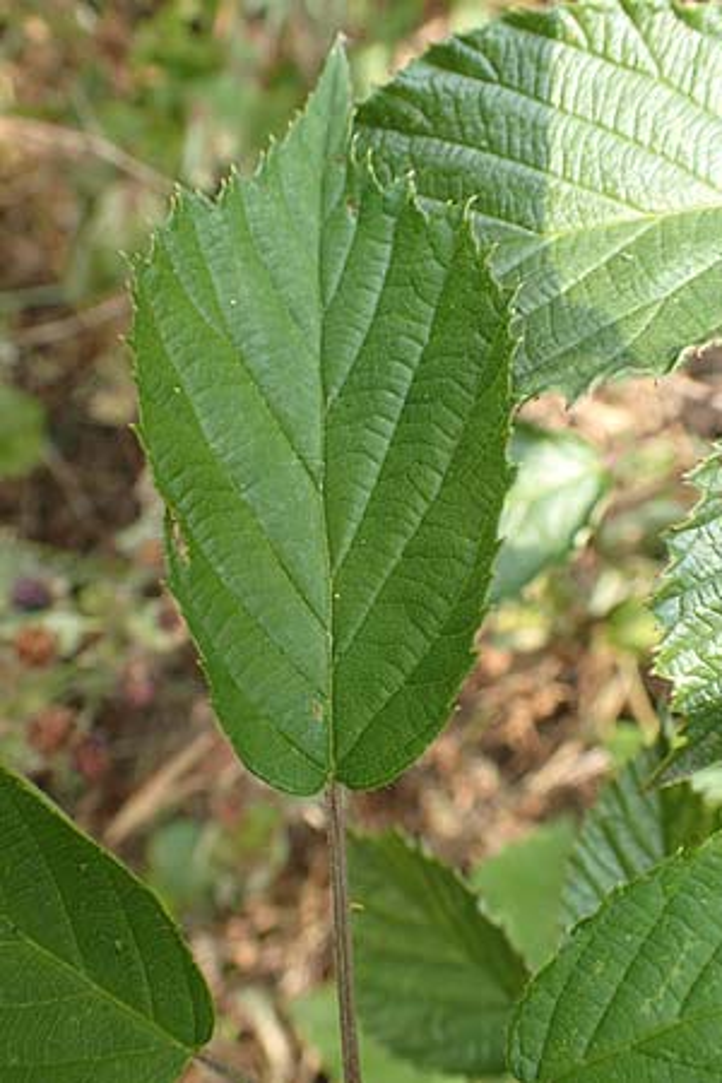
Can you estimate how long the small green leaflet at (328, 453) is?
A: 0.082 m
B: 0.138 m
A
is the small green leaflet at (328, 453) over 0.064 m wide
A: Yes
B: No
B
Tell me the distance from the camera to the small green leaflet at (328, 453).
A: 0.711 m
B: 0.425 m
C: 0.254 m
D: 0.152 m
C
